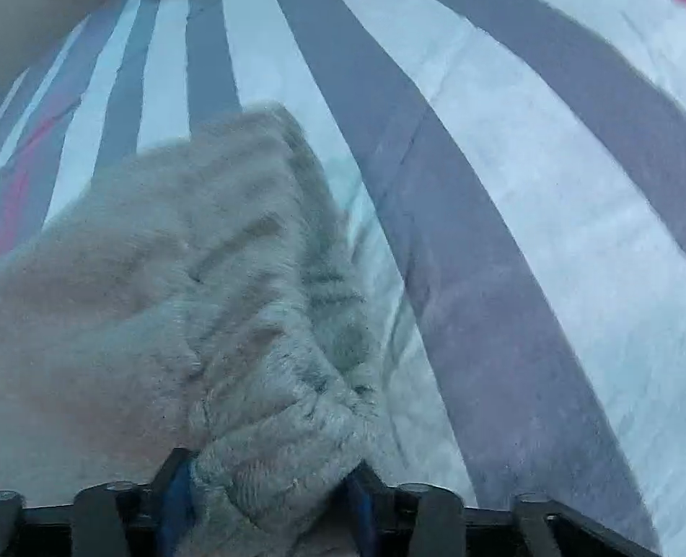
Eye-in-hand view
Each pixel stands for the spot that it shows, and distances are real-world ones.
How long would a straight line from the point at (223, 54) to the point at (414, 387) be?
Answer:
roughly 0.368 m
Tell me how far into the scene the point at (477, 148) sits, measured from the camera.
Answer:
roughly 0.237 m
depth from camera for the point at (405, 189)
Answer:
roughly 0.242 m
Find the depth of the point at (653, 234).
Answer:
roughly 0.175 m
